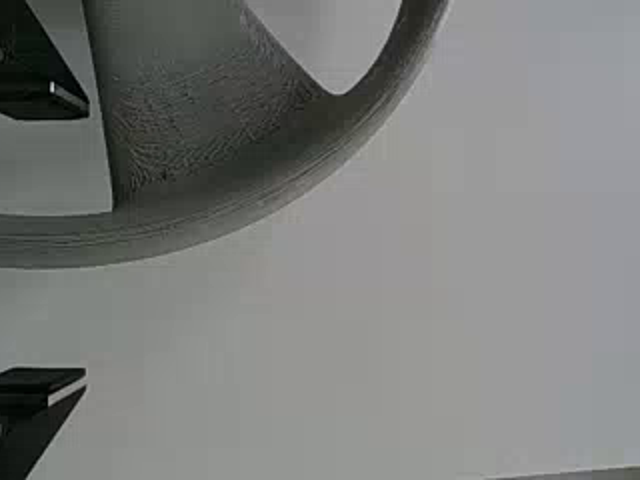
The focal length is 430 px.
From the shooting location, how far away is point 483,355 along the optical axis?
0.881ft

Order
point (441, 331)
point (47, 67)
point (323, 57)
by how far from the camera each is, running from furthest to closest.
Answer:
point (441, 331) > point (323, 57) > point (47, 67)

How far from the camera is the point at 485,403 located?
0.886 ft

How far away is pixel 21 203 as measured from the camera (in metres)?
0.21

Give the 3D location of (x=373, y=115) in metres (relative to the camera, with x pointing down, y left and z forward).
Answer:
(-0.041, -0.017, 0.144)

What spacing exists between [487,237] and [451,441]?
0.12 meters

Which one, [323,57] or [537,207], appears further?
[537,207]

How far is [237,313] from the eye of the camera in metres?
0.23

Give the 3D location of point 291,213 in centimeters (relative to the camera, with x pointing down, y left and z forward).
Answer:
(-1.5, 1.7, 24.0)

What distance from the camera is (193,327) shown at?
0.753ft

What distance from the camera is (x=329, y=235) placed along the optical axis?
0.24 m

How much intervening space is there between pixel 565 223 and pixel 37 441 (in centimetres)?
29.0

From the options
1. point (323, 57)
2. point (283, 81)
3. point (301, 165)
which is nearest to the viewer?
point (301, 165)

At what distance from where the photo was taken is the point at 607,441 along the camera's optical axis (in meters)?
0.29

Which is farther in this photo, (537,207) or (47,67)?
(537,207)

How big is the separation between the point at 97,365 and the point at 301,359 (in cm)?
11.0

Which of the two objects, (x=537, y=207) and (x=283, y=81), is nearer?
(x=283, y=81)

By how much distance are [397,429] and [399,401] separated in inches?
0.67

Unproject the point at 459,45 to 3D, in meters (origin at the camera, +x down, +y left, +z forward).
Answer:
(-0.114, -0.080, 0.259)

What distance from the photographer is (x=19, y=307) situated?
8.24 inches

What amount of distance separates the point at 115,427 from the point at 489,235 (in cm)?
23.9

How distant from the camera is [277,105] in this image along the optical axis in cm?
15.8

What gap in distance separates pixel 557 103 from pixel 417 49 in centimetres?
16.8
